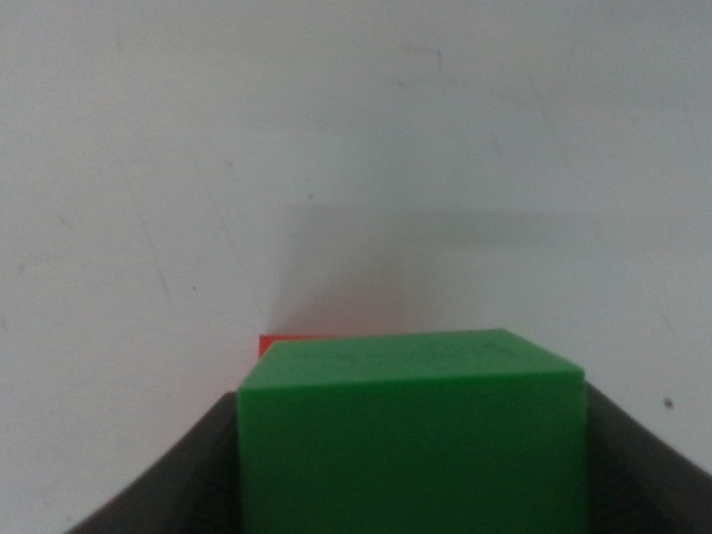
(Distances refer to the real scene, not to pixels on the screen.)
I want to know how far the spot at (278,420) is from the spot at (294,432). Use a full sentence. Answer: Between the spot at (278,420) and the spot at (294,432), the distance is 3 mm.
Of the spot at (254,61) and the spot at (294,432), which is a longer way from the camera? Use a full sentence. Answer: Measured from the camera, the farther of the spot at (254,61) and the spot at (294,432) is the spot at (254,61).
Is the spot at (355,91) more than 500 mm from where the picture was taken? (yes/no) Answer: no
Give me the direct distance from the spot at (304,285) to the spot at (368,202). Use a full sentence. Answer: The estimated distance from the spot at (368,202) to the spot at (304,285) is 37 mm.
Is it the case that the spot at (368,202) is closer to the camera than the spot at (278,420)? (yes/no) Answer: no
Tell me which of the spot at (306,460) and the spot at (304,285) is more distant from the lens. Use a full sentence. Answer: As for the spot at (306,460) and the spot at (304,285), the farther away is the spot at (304,285).
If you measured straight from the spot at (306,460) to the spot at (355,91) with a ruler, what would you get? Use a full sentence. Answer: In the real scene, the spot at (306,460) and the spot at (355,91) are separated by 171 mm, point to point.
